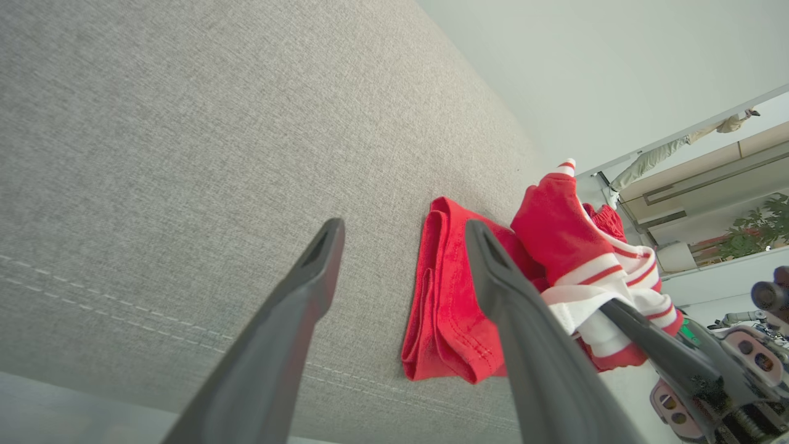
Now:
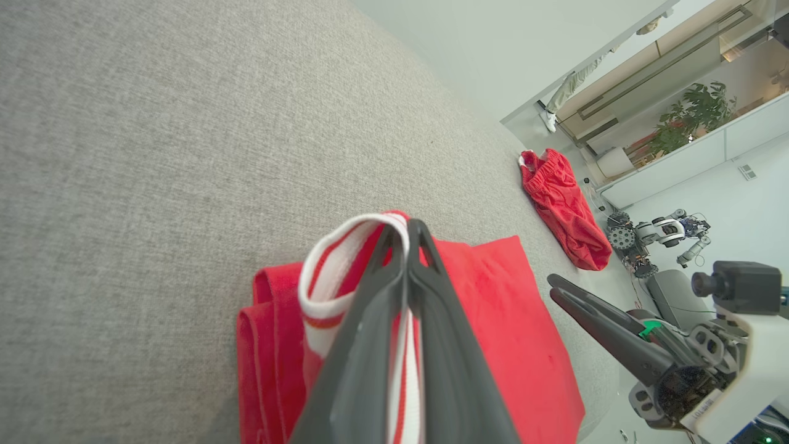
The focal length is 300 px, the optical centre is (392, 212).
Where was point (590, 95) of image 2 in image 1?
[659, 182]
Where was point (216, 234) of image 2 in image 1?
[418, 174]
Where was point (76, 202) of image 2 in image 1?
[376, 139]
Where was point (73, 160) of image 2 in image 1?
[376, 122]
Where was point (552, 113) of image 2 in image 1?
[615, 191]
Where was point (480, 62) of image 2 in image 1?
[556, 127]
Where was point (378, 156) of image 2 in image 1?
[487, 166]
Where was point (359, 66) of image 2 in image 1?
[480, 110]
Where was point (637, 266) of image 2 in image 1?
hidden
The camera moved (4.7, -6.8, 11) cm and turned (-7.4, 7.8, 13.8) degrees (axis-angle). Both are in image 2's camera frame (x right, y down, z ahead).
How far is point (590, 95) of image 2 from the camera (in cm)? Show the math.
Match in image 1: (659, 182)
Lens distortion: too large to triangulate
Depth by eye ~ 281.7 cm
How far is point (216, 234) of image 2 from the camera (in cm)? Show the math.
Match in image 1: (418, 174)
Lens distortion: small
Corrected for the turn = (418, 174) rotated by (7.4, -7.8, -13.8) degrees = (363, 134)
Shift in x = 363 - 216 = 147 px
Pixels from centre = 363 - 392 = -29 px
Depth = (focal length * move right - pixels from centre * move ahead) / shift = (300 * 4.7 - (-29) * 11) / 147 = (1410 - (-319)) / 147 = 1729 / 147 = 11.8 cm
